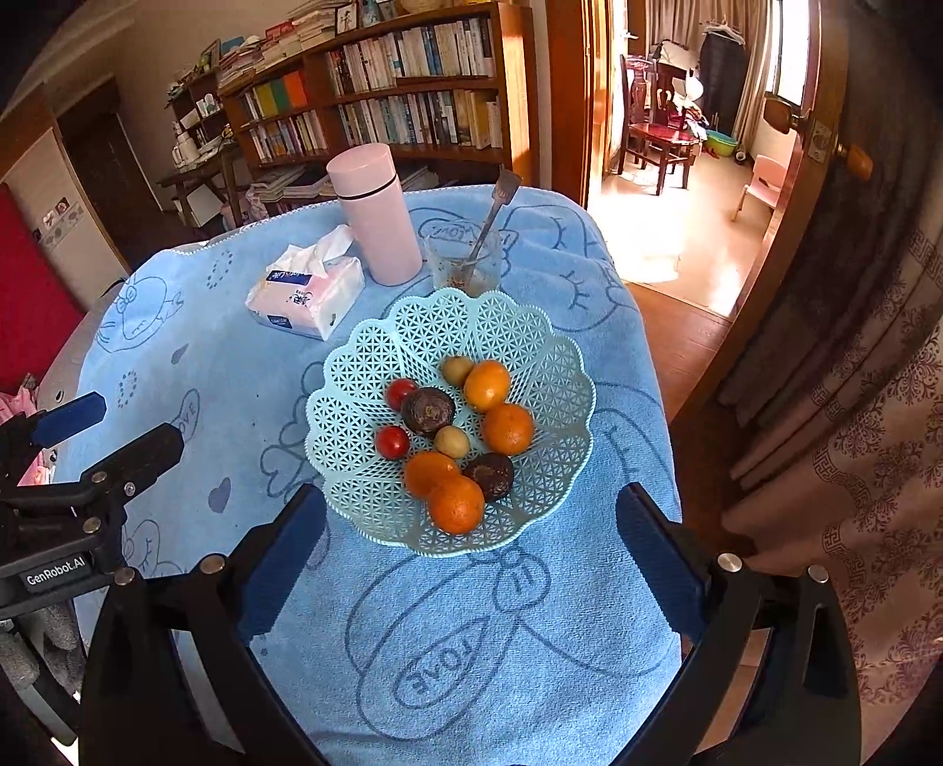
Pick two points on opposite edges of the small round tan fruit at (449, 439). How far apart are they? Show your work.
True span ≈ 2.7 cm
Endpoints: (436, 433), (468, 449)
Span in the image = √((468 − 436)² + (449 − 433)²) = 36 px
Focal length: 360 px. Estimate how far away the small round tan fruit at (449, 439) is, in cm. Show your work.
Distance = focal length × true span / span in the image = 360 × 2.7 / 36 = 27.0 cm
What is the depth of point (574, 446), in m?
0.239
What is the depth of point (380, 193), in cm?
30.1
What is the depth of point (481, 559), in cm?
23.9
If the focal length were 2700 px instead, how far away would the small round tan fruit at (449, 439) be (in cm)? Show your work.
Distance = focal length × true span / span in the image = 2700 × 2.7 / 36 = 202.5 cm
